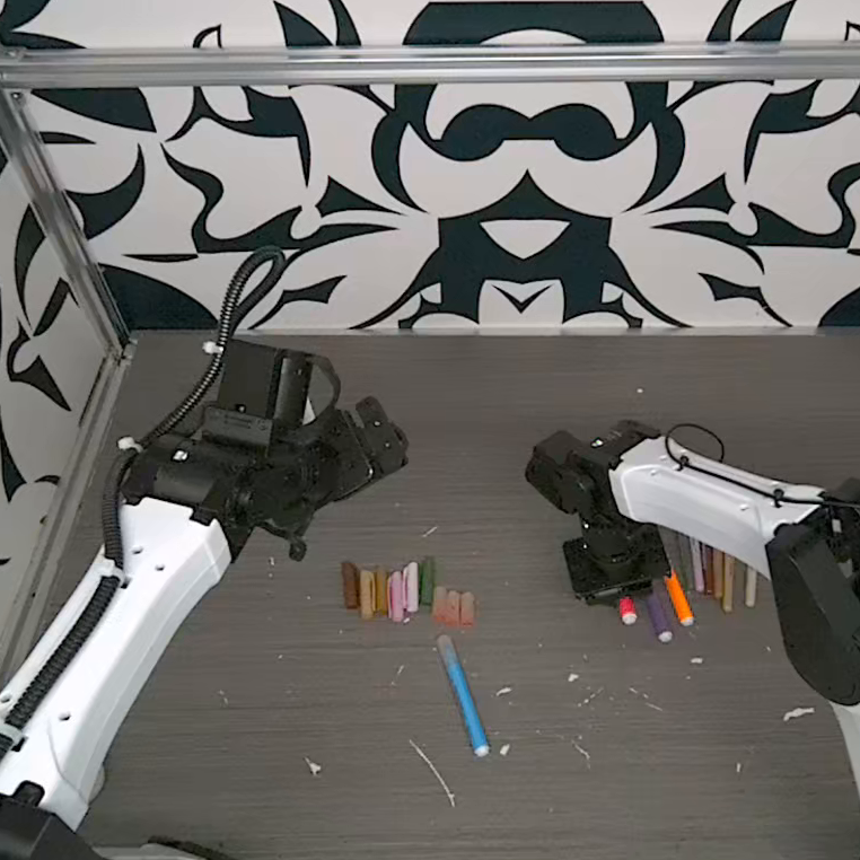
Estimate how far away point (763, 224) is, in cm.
115.1
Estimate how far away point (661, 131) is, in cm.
104.4
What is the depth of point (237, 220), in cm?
113.4
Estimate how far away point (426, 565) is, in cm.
99.2
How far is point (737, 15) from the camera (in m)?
0.930
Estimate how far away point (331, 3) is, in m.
0.918
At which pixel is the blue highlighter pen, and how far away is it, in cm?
(450, 659), 90.6 cm
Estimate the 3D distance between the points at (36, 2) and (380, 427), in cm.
63.0
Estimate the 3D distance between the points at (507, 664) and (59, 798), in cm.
54.9
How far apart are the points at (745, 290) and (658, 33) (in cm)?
41.2
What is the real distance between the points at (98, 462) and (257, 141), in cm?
46.2
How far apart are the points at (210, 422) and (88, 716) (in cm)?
22.4
